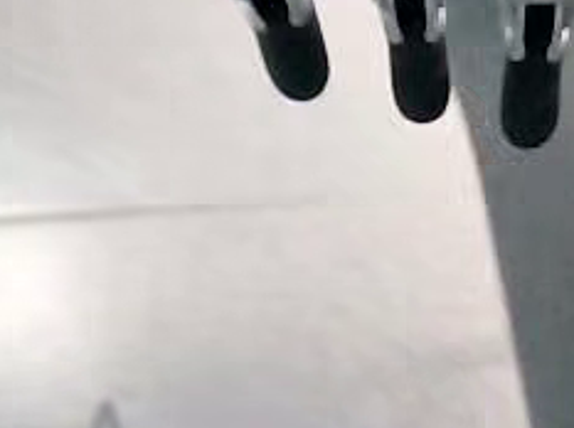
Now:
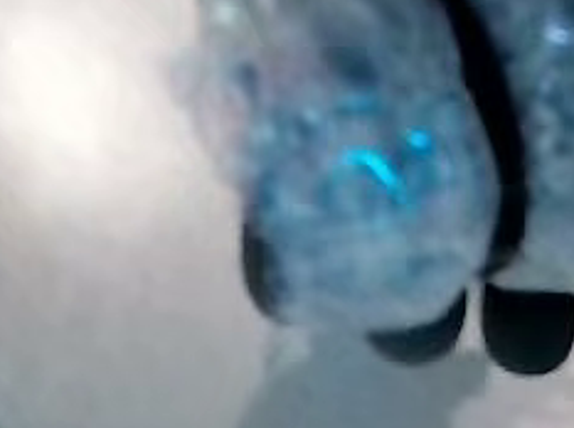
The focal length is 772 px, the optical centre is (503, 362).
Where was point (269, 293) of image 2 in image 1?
on the gripper
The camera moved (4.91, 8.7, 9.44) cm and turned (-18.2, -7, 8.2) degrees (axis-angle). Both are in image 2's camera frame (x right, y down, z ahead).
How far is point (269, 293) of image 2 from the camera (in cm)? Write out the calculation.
Same point in image 1: it moves with the camera, so can't triangulate
Depth ≈ 8.9 cm
